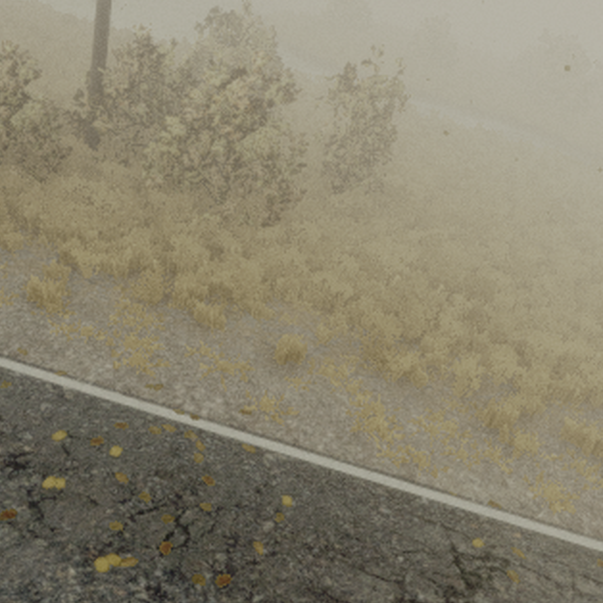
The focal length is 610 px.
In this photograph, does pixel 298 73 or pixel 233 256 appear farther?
pixel 298 73

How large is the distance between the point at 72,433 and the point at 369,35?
34.8 meters

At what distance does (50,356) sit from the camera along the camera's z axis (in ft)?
25.5

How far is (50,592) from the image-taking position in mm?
4850

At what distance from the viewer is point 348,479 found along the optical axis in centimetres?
687

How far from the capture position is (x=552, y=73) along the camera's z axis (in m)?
30.7

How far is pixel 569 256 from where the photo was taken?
45.5 ft

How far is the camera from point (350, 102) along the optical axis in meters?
13.8

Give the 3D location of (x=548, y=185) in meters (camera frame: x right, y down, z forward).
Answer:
(7.53, -3.41, 19.36)

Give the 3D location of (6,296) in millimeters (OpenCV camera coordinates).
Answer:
(-4121, -19, 8605)

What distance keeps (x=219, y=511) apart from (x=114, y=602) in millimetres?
1390

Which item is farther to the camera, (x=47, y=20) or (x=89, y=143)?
(x=47, y=20)

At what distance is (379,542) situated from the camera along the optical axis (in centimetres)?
612

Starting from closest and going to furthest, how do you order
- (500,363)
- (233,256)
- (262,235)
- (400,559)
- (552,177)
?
(400,559), (500,363), (233,256), (262,235), (552,177)

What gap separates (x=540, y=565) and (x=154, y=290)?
20.7ft

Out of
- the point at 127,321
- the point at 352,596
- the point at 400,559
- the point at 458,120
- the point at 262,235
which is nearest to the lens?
the point at 352,596

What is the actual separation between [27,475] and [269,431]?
9.19 ft

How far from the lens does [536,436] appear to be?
8645 millimetres

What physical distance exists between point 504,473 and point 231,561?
13.2 feet

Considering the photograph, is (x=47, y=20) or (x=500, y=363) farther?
(x=47, y=20)

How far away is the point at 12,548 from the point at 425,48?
32.6 metres

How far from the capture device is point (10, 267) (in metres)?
9.32

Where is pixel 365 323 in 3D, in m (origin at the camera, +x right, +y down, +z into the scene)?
(0.97, 0.38, 9.28)
